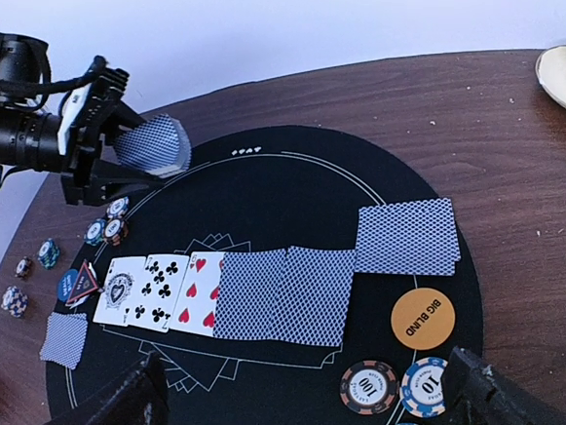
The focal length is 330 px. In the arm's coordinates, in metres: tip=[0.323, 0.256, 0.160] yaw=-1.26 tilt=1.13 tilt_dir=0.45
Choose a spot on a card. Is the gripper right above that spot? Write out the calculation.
Card: at (126, 271)
Where the gripper would land: (368, 405)
Offset right in the picture ≈ -0.262 m
Offset up in the picture ≈ 0.140 m
Picture right, in the arm's axes = (cos(yaw), sin(yaw)) = (cos(-1.26), sin(-1.26)) = (0.306, -0.952)
Picture up, in the arm's axes = (-sin(yaw), cos(yaw)) = (0.952, 0.306)
Move = offset right × picture right + offset up × picture up = -0.262 × (0.306, -0.952) + 0.140 × (0.952, 0.306) = (0.053, 0.292) m
Goal = tip + move = (0.323, 0.256) + (0.053, 0.292) = (0.376, 0.548) m
Length of the move = √(0.053² + 0.292²) = 0.297 m
Lined up (within 0.02 m)? 0.297 ≥ 0.02, so no
